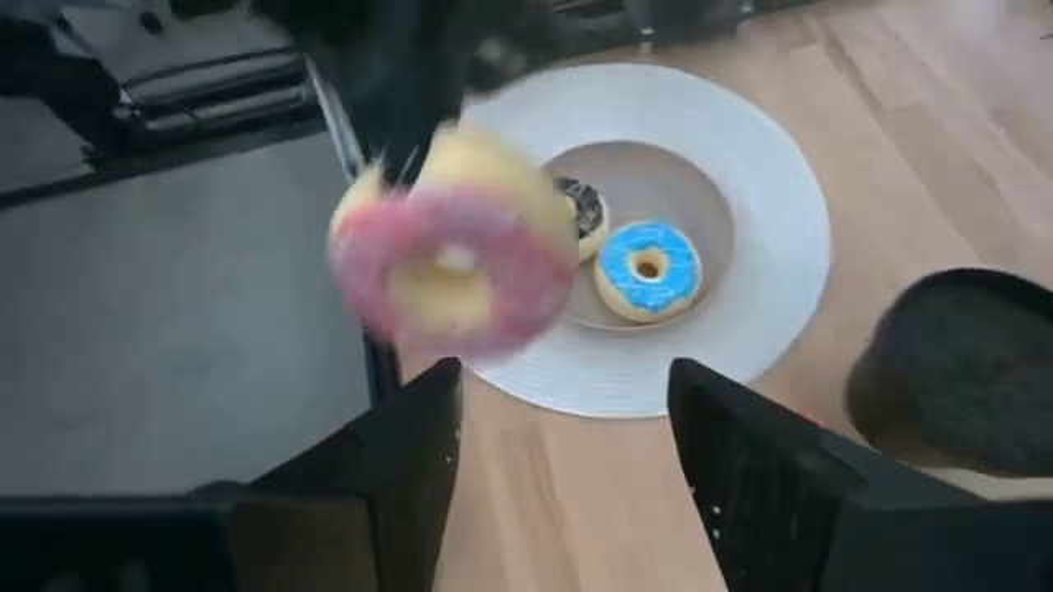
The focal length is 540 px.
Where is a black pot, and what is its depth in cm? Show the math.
Pixel: (951, 372)
Edge pixels: (950, 270), (950, 464)
Apparent size = 464 - 270 = 194 px
Physical size ~ 11.7 cm
Depth = focal length * physical size / apparent size = 540 * 11.7 / 194 = 32.6 cm
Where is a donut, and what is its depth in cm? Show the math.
Pixel: (649, 263)
Edge pixels: (611, 235), (683, 308)
Apparent size = sqrt((683 - 611)**2 + (308 - 235)**2) = 103 px
Physical size ~ 8.1 cm
Depth = focal length * physical size / apparent size = 540 * 8.1 / 103 = 42.5 cm
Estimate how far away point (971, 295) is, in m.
0.325
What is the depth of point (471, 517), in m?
0.379
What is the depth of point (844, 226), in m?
0.454
